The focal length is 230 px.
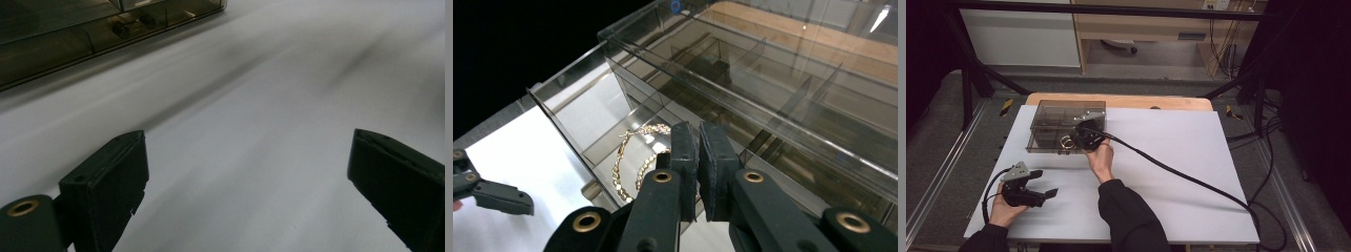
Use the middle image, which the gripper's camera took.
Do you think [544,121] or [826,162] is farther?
[544,121]

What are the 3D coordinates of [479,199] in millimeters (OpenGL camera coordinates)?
(-142, -54, -165)

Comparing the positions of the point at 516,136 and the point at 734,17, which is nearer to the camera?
the point at 734,17

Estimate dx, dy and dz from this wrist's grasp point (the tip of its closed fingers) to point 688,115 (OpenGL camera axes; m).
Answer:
(0.000, 0.014, -0.043)

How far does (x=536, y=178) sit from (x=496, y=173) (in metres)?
0.06

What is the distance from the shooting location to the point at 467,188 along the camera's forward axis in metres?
0.16

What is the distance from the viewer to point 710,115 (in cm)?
14.2

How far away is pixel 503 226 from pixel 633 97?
17.3 centimetres

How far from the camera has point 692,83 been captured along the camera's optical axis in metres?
0.13

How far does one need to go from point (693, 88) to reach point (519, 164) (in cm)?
23.4

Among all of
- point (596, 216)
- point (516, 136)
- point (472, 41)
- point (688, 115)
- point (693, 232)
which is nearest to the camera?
point (596, 216)

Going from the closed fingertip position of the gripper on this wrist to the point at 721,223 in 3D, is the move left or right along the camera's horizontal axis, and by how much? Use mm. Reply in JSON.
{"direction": "right", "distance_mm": 28}

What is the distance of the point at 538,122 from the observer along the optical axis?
11.69 inches

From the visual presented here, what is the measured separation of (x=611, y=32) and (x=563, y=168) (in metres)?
0.15

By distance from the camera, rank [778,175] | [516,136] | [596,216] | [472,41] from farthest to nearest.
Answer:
[472,41] → [516,136] → [778,175] → [596,216]

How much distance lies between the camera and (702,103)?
0.14 m

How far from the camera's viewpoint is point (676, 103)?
15.6cm

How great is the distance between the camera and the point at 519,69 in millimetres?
861

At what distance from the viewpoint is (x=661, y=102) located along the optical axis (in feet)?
0.55

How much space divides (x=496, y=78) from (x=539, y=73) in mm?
142

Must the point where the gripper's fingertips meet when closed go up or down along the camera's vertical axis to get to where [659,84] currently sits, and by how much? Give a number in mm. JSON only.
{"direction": "up", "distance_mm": 36}

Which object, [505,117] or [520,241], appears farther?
[505,117]

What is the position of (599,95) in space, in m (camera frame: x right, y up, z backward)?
(-0.102, 0.042, -0.308)

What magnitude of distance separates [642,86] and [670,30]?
0.08 metres

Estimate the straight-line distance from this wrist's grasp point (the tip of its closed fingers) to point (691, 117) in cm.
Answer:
4.4

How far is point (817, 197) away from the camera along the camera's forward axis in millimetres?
106

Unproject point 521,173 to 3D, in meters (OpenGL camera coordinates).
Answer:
(-0.169, -0.052, -0.249)
